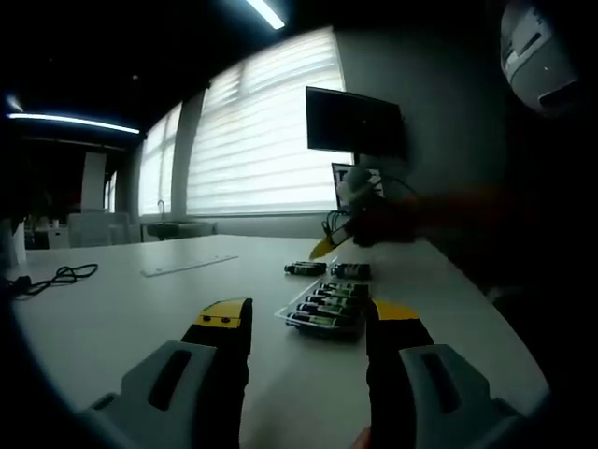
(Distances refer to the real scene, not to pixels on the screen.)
Query: What's the straight distance from the point at (444, 302) over to the point at (358, 282)?
Result: 17.3cm
Query: Tell me which of the point at (358, 282) and the point at (414, 94) sits nearer to the lens.
Result: The point at (358, 282)
Query: Please report the distance between the lens and the point at (444, 302).
Result: 20.4cm
Query: Camera distance of the point at (447, 157)?
Result: 100.0cm
